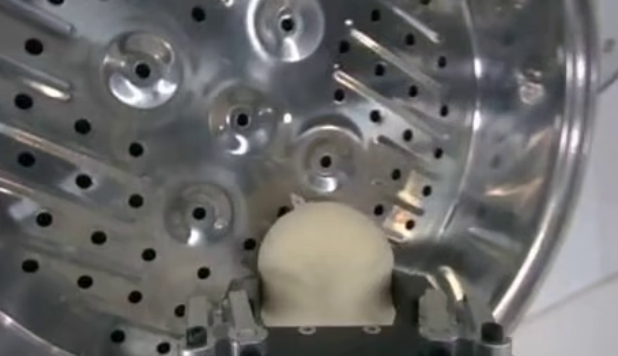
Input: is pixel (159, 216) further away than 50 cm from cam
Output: No.
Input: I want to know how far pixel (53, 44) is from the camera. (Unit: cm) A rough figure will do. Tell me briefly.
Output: 19 cm from the camera.
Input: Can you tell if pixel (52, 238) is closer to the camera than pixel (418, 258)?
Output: Yes.
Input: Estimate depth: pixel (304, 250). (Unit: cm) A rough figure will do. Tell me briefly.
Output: 23 cm from the camera.
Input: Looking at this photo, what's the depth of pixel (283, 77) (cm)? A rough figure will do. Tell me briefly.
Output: Depth: 22 cm.
